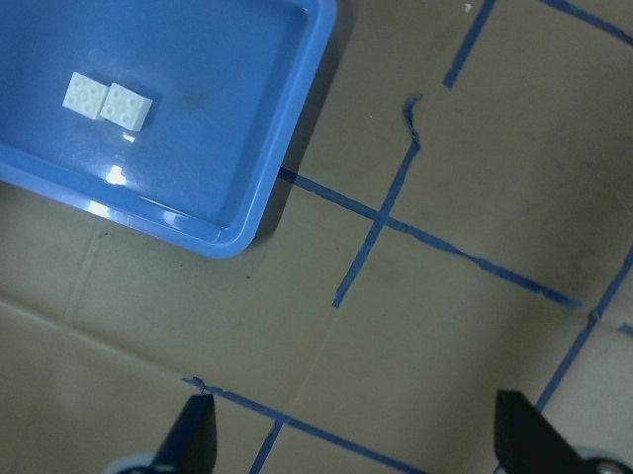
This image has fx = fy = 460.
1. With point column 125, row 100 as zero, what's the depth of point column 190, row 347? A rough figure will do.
6 cm
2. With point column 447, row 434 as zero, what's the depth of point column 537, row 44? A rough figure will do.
-8 cm
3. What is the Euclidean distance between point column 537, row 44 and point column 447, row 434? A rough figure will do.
40 cm
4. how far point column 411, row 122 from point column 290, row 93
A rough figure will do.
12 cm
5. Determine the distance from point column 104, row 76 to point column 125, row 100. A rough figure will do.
4 cm
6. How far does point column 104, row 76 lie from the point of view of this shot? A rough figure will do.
43 cm
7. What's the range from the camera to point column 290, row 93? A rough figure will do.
39 cm
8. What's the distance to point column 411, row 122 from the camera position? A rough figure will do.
43 cm
